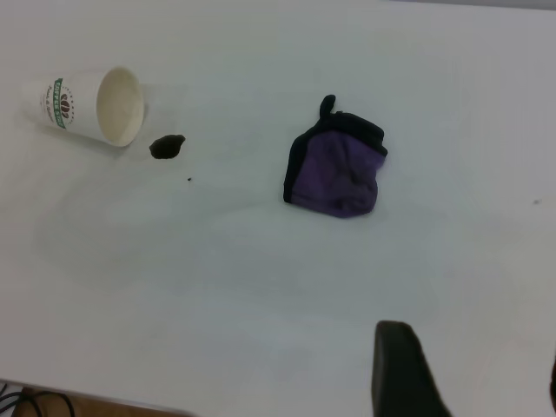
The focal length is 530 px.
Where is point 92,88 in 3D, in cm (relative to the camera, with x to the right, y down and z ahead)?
(-19.0, -13.2, 56.0)

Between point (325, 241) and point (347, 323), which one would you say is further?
point (325, 241)

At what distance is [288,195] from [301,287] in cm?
10.2

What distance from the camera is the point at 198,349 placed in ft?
1.59

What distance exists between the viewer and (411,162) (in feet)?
1.92

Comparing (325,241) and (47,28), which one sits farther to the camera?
(47,28)

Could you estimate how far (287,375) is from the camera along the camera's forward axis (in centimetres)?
46.6

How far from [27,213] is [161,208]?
145mm

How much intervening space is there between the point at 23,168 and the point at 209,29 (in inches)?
12.01

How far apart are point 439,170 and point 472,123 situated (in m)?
0.08

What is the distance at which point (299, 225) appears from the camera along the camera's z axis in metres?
0.55

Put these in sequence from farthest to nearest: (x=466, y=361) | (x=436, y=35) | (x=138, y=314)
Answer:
(x=436, y=35) → (x=138, y=314) → (x=466, y=361)

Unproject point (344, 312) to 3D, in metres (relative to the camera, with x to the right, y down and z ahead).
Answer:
(0.066, 0.093, 0.494)

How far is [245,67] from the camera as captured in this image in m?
0.68

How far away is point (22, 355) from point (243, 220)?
0.24m

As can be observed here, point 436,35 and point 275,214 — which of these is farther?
point 436,35

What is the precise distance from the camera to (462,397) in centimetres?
44.8

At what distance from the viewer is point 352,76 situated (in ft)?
2.17

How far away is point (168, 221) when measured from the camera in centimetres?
56.0

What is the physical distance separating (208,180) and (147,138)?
0.10 meters

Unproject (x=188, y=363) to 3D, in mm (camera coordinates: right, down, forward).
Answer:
(-76, 136, 477)

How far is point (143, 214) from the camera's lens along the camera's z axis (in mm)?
567

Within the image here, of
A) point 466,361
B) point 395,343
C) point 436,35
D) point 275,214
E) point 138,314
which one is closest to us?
point 395,343
